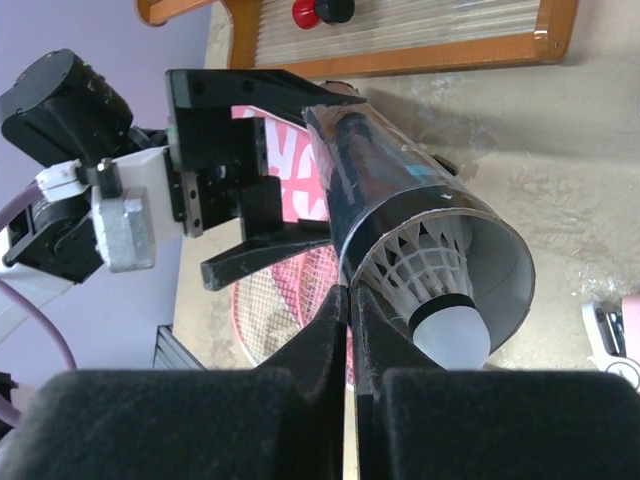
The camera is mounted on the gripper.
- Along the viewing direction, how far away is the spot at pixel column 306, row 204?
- 55.5 cm.
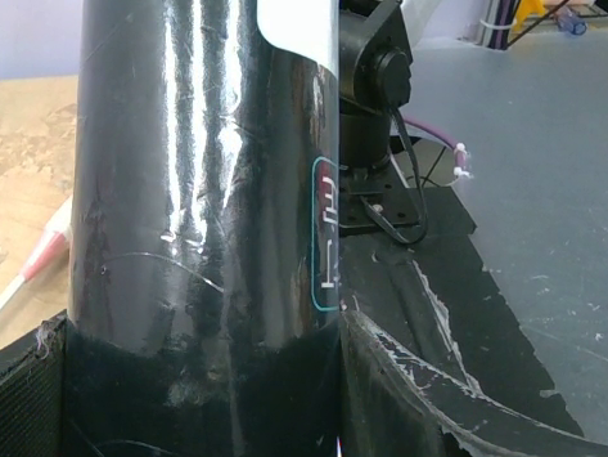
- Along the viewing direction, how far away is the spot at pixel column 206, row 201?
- 10.4 cm.
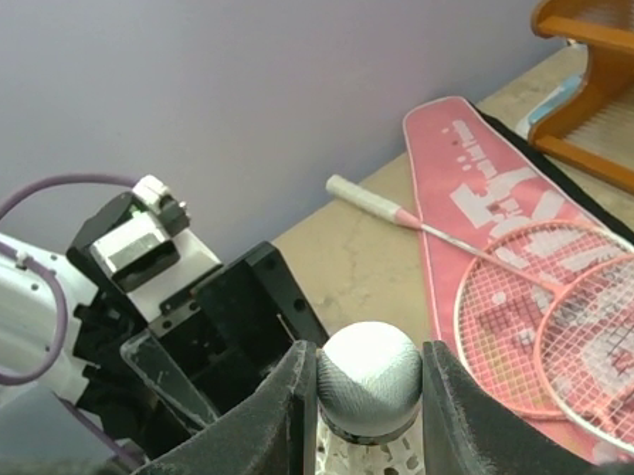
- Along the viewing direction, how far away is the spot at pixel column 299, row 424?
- 9.7 cm.
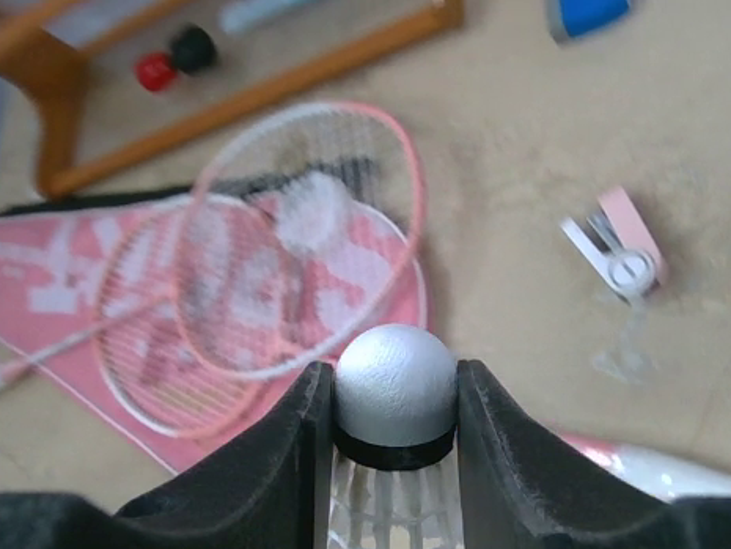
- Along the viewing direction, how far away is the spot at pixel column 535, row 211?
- 43.3 cm.
